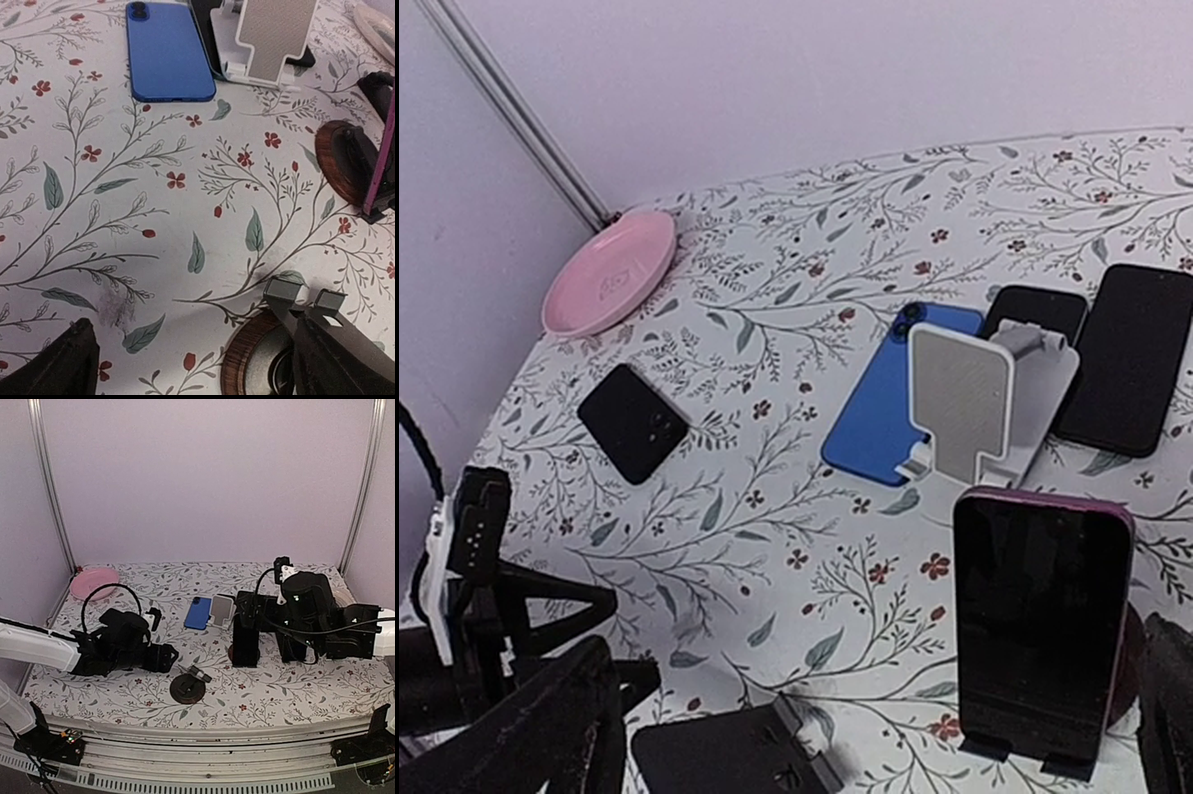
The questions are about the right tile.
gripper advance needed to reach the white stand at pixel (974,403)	217 millimeters
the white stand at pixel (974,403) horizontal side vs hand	right
